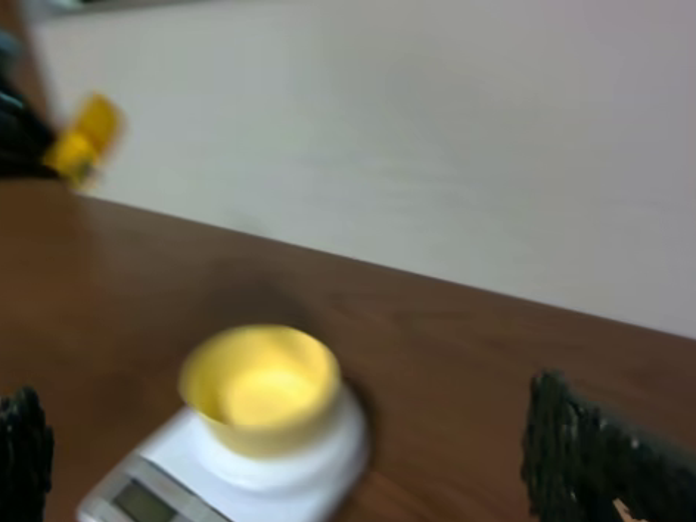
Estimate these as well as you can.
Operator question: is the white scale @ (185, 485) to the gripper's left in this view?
yep
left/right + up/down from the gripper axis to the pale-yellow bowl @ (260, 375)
It's 1.7 centimetres to the left and 20.1 centimetres down.
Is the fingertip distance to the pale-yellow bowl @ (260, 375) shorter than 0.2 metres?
nope
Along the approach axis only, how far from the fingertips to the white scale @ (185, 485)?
It's 19.1 centimetres.
